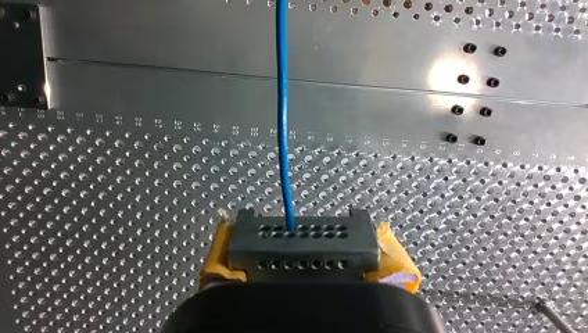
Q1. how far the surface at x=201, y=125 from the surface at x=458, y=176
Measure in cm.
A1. 28.0

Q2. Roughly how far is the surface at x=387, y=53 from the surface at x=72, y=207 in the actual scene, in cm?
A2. 37.4

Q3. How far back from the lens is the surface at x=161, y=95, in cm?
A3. 42.6

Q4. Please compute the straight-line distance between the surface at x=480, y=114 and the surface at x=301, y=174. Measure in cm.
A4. 19.6

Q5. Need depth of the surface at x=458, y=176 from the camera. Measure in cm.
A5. 45.5

